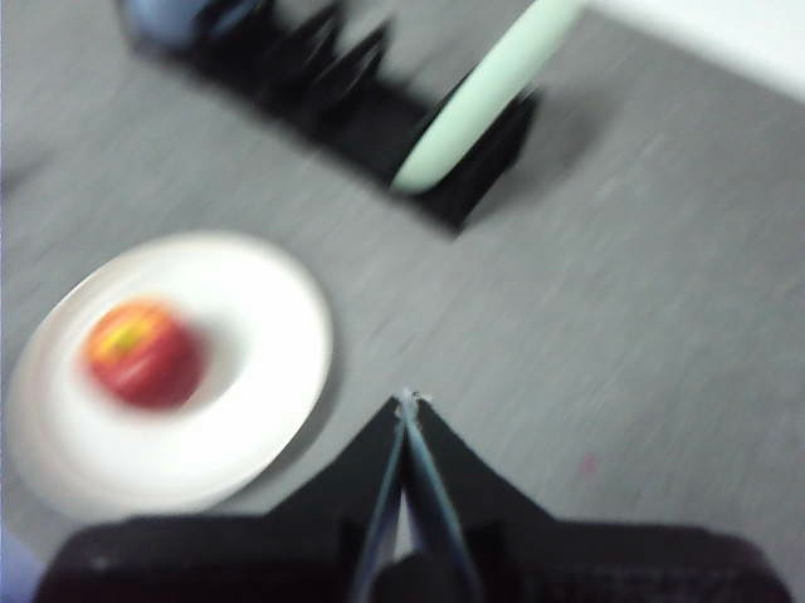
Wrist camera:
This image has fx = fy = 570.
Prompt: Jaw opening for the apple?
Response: Approximately 7.4 centimetres.

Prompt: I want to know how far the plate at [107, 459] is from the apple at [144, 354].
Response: 8.4 centimetres or so.

